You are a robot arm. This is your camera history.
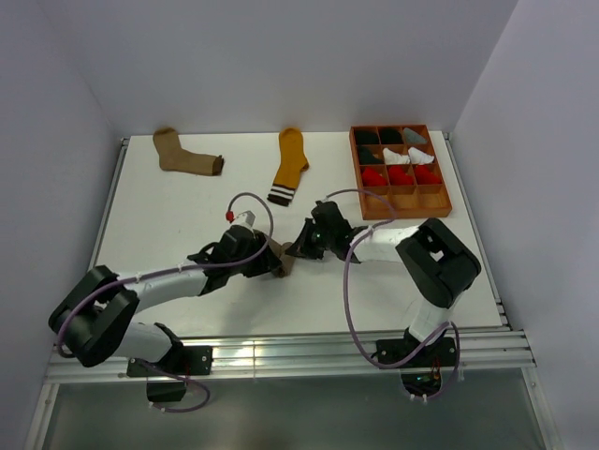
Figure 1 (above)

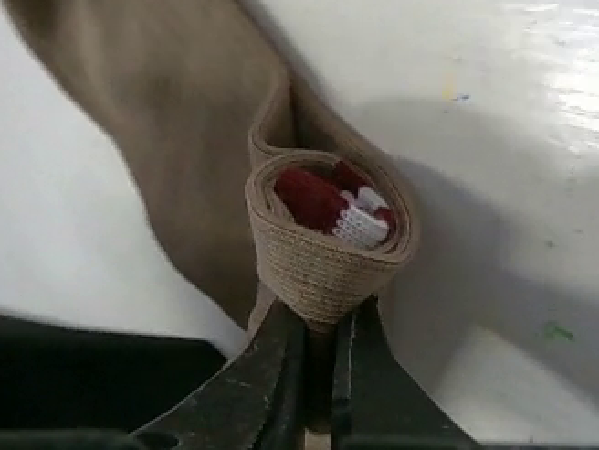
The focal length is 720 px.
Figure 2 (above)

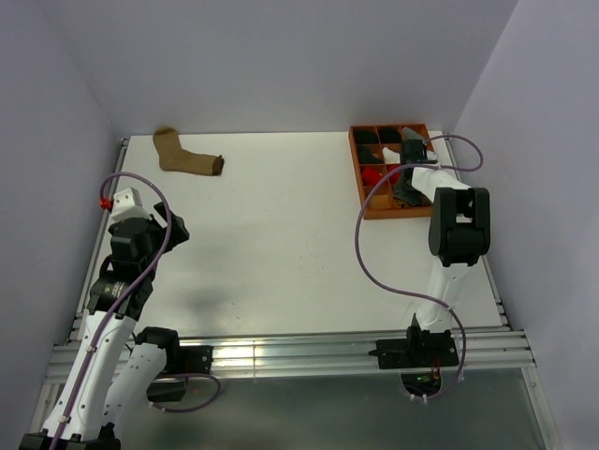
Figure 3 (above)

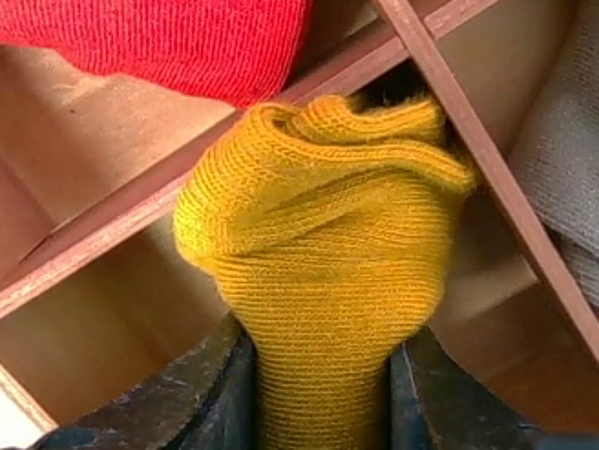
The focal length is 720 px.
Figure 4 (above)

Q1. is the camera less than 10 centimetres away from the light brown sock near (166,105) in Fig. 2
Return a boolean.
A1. False

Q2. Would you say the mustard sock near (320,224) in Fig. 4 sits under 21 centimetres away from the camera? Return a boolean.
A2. True

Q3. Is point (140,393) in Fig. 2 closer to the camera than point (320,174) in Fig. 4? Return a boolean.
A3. False

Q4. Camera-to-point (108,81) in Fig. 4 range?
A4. 14.6 centimetres

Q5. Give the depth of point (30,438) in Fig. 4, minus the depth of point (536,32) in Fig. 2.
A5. 6.2 centimetres

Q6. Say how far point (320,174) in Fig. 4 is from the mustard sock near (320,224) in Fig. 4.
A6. 1.1 centimetres

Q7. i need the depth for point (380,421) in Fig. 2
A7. 8.1 centimetres

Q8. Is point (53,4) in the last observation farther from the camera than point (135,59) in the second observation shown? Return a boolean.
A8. False

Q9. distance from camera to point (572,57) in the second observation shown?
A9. 11.2 centimetres

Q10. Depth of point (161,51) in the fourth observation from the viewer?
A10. 11.2 centimetres

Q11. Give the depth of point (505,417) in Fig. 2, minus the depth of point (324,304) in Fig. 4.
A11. 4.2 centimetres

